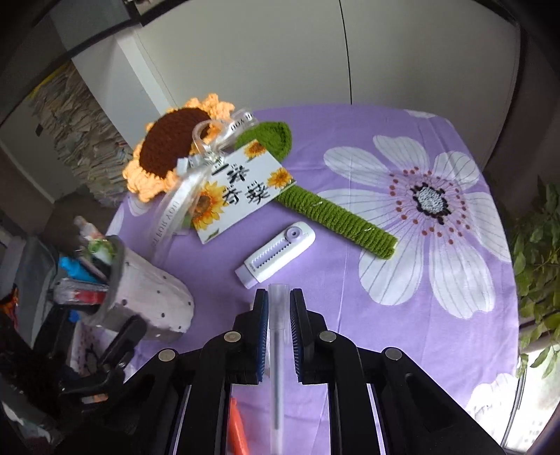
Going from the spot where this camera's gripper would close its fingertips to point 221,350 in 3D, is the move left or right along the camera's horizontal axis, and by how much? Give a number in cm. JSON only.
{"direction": "left", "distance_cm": 2.2}

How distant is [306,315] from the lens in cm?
9.1

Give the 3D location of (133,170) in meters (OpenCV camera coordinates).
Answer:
(-0.225, -0.107, 0.269)

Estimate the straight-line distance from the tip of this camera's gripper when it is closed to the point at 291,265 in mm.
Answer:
68

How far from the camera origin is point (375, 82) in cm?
39.9

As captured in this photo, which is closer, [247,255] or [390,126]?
[247,255]

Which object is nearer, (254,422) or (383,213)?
(254,422)

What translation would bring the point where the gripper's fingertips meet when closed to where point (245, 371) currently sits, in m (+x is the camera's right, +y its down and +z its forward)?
(-0.013, 0.011, -0.063)

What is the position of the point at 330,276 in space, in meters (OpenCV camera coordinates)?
(0.045, 0.032, 0.182)

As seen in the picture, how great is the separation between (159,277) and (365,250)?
182 mm

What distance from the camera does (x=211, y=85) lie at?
47.5 centimetres

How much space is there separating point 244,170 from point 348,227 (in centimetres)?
12.4

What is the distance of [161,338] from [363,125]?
36.6cm

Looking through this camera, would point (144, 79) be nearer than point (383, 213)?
No

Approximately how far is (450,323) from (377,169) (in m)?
0.19

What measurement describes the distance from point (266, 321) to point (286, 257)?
0.300ft

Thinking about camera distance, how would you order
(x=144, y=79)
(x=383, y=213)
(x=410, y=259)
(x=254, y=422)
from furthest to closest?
(x=144, y=79) → (x=383, y=213) → (x=410, y=259) → (x=254, y=422)

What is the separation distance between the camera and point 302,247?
0.19 metres

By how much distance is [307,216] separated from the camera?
215 millimetres

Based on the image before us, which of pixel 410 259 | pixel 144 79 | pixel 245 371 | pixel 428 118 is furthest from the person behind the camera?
pixel 144 79

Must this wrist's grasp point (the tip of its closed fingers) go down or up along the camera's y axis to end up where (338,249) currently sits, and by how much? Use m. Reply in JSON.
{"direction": "up", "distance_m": 0.027}

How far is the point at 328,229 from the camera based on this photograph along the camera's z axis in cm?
20.4

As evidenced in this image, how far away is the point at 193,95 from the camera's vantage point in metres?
0.50

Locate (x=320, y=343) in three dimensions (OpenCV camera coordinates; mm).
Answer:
(16, 40, 74)

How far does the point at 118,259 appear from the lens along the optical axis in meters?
0.12

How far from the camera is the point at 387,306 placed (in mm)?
157

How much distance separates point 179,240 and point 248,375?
0.21 metres
